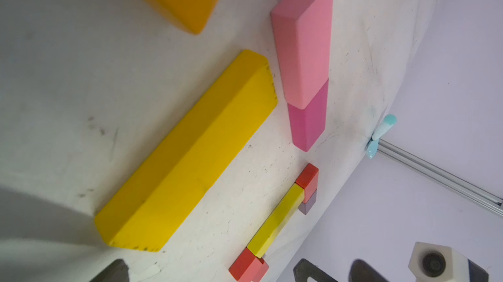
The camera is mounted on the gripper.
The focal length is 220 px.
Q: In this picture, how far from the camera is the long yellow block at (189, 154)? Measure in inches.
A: 3.3 in
